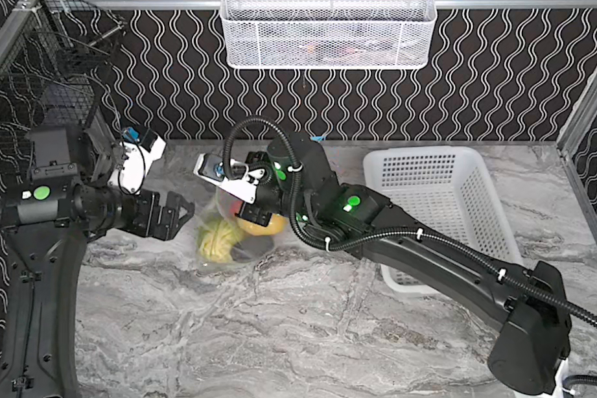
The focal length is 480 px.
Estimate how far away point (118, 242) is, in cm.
104.4
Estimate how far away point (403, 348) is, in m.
0.90
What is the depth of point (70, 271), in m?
0.49
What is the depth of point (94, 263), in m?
1.01
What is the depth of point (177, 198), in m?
0.67
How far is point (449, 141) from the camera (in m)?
1.28
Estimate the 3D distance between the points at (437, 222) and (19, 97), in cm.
88.5
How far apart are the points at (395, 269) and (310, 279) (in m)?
0.43
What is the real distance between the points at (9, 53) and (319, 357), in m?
0.76
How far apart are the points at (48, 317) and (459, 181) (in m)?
0.91
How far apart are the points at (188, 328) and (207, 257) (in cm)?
13.9
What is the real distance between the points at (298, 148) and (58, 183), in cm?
26.6
